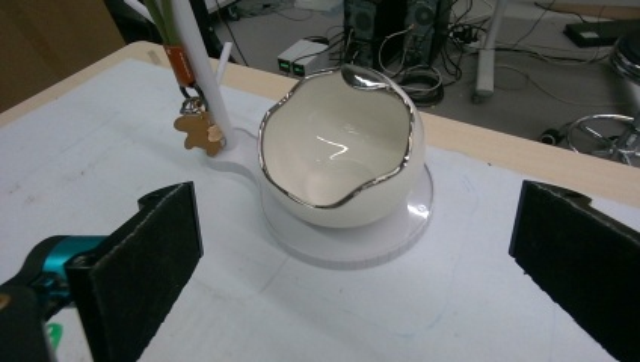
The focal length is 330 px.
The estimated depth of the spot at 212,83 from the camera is 31 cm.
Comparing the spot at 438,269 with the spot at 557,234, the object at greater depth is the spot at 438,269.
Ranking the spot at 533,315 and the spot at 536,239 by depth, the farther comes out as the spot at 533,315.
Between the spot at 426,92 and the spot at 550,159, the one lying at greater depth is the spot at 426,92.
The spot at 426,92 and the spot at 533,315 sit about 139 cm from each other.
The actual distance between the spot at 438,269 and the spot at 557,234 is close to 20 cm.
